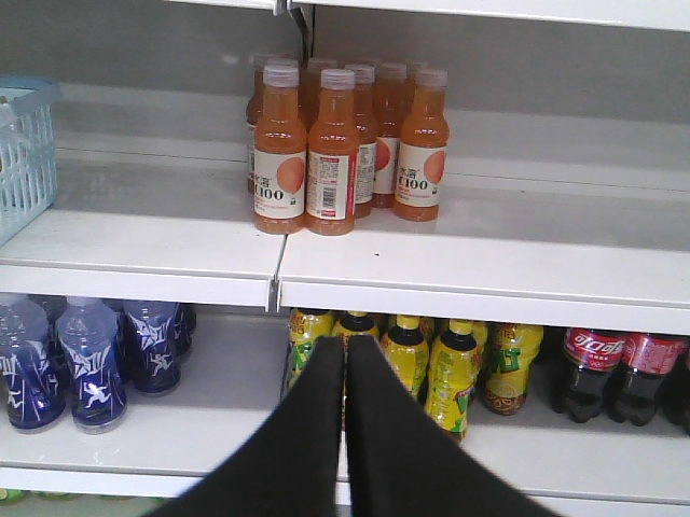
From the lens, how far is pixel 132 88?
2.716 feet

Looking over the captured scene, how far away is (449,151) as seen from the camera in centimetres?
86.8

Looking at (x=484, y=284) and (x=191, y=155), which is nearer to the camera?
(x=484, y=284)

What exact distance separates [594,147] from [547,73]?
5.75 inches

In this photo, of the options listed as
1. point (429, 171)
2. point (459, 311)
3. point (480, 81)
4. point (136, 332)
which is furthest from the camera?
point (480, 81)

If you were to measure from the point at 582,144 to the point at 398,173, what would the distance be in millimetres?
337

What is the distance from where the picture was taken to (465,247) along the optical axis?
0.674 meters

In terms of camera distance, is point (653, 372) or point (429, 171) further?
point (653, 372)

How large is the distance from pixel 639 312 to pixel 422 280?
23.5cm

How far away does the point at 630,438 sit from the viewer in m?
0.803

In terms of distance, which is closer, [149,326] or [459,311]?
[459,311]

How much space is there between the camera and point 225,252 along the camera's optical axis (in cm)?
61.6

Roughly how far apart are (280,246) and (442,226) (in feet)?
0.752

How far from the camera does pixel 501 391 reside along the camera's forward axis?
81.1cm

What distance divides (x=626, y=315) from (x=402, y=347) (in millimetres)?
264

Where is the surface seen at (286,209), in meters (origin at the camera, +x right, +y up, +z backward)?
(-0.070, 0.041, -0.657)

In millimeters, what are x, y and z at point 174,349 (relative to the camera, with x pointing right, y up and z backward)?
(-258, -164, -821)

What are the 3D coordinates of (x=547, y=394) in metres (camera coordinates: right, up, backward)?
(0.332, -0.248, -0.873)

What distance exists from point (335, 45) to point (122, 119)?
1.163 ft

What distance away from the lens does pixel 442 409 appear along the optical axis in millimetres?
727

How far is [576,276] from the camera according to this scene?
621mm

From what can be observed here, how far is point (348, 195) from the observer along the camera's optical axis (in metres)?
0.660

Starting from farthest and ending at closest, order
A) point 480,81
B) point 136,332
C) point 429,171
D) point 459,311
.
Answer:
point 480,81 > point 136,332 > point 429,171 > point 459,311
